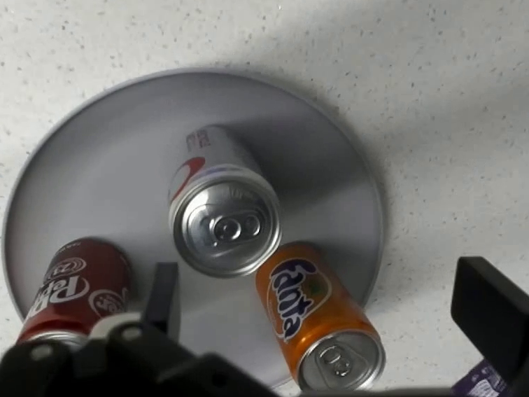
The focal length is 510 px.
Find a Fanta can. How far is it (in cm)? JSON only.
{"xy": [311, 304], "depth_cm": 30.5}
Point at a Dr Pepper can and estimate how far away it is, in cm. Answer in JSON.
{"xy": [75, 283], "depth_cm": 29.8}
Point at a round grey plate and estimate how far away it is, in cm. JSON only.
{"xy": [96, 179], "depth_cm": 33.7}
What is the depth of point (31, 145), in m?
0.326
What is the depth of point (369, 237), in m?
0.374
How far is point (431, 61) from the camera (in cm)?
33.4
